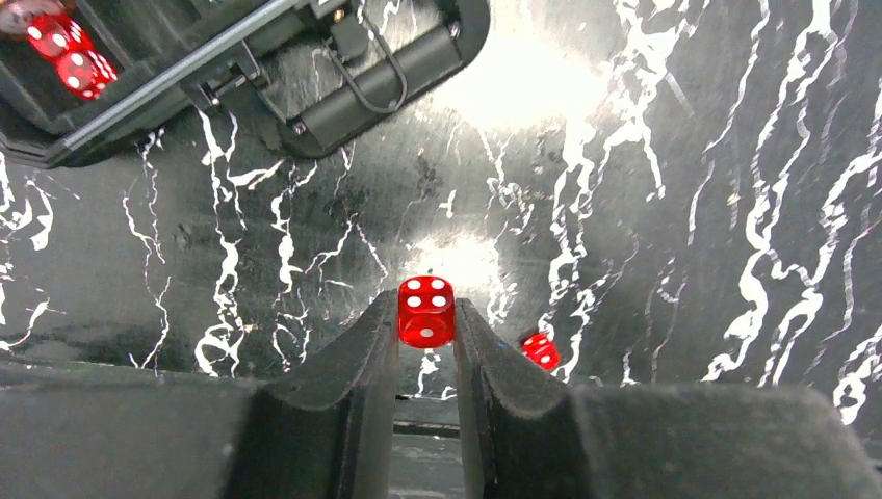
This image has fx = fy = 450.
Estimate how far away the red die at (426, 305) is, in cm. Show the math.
Real size ≈ 2.4 cm
Edge pixels: (426, 276), (426, 347)
Size in the image = 347 - 276 = 71 px
Depth = focal length × real size / size in the image = 450 × 2.4 / 71 = 15.2 cm
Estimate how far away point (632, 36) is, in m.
0.257
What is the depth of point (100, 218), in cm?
25.6
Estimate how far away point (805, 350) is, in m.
0.320
